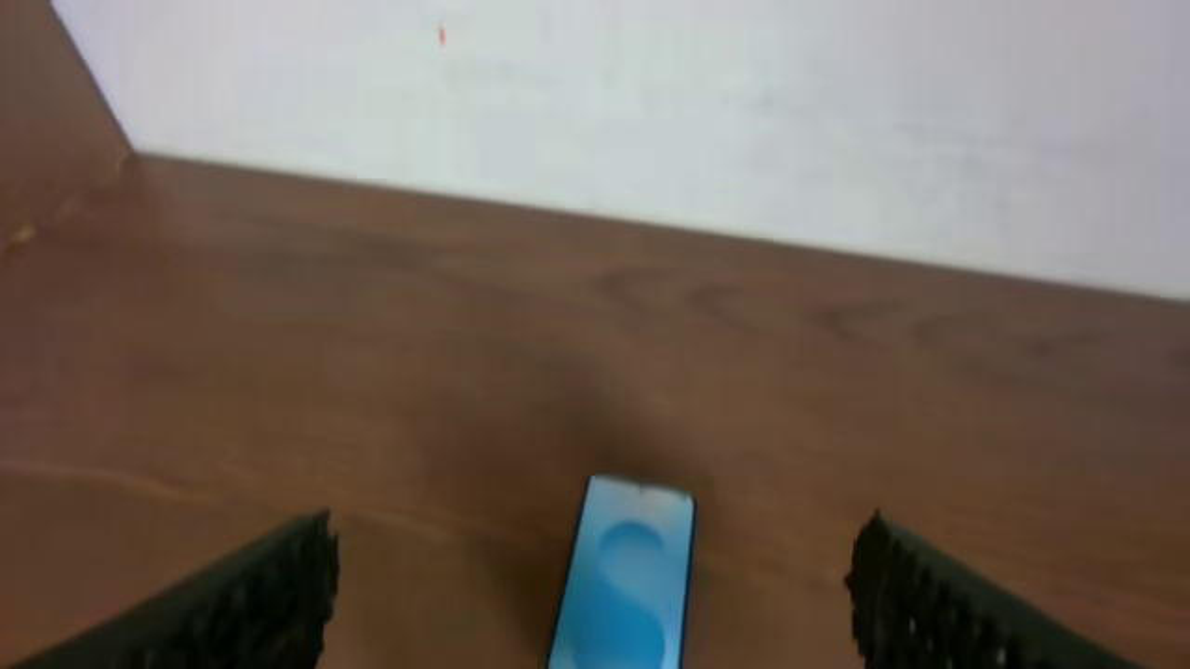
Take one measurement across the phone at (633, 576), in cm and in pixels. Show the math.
Physical size ≈ 7.3 cm
Opposite edges: (570, 571), (689, 582)
Size in the image = sqrt((689 - 570)^2 + (582 - 571)^2) = 120 px
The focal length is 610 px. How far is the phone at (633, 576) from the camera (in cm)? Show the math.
Depth = focal length * physical size / size in the image = 610 * 7.3 / 120 = 37.1 cm
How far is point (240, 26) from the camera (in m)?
0.523
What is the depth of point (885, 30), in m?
0.460
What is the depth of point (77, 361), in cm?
45.5
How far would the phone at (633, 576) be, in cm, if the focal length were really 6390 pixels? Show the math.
Depth = focal length * physical size / size in the image = 6390 * 7.3 / 120 = 388.7 cm
